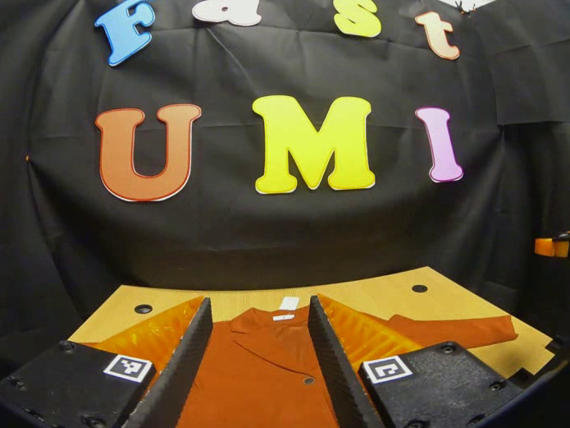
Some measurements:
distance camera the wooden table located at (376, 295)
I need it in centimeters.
Around 71.7cm.

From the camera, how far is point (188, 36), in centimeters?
Depth: 58.2cm.

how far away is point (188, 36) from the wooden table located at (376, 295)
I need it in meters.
Just about 1.056m.

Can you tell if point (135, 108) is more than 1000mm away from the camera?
No.

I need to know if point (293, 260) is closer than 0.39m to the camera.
No.

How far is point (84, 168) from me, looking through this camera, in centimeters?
Close to 59.6cm.

